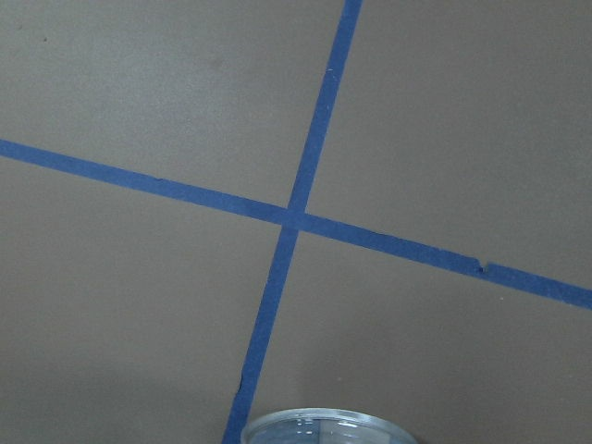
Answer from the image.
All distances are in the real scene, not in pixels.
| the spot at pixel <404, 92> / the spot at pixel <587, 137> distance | 99 mm |
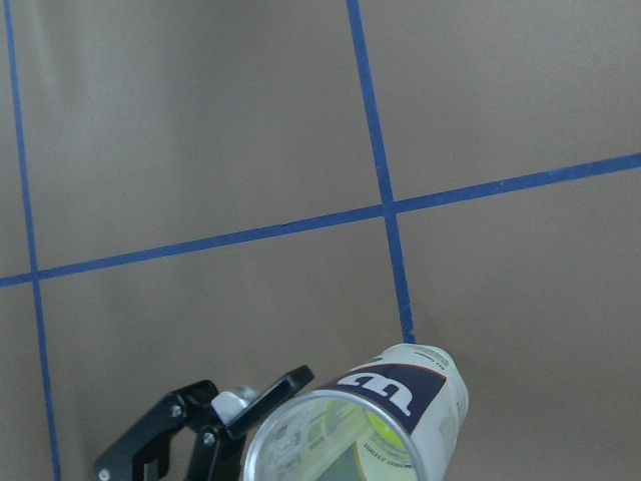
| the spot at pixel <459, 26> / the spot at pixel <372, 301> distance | 233 mm |
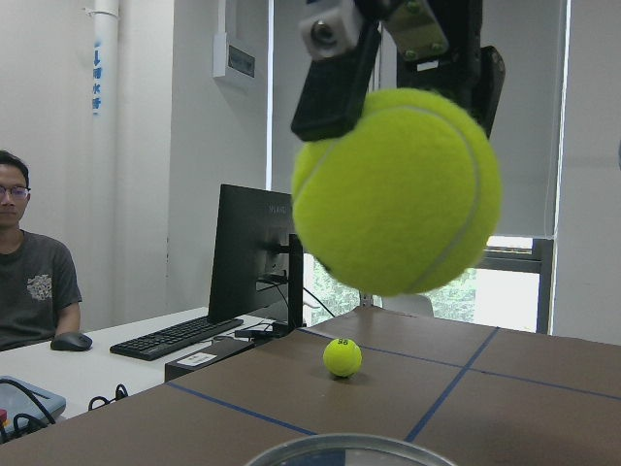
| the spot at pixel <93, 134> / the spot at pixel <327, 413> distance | 2227 mm |
